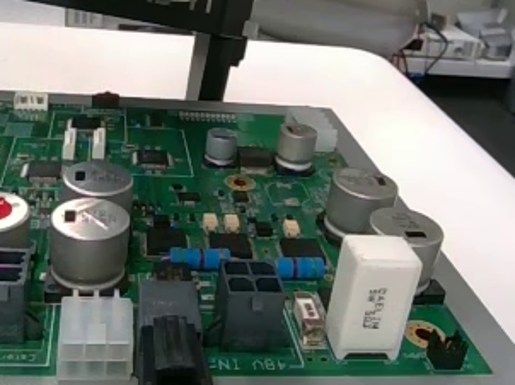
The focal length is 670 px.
Q1. Now find how far the harness plug seen at (171, 370) is from the white header seen at (98, 338). Reply in plain English.
A1. approx 21 millimetres

Q2. The white header seen at (98, 338) — how wide is it in reality? Reply in plain English.
A2. Probably around 14 millimetres.

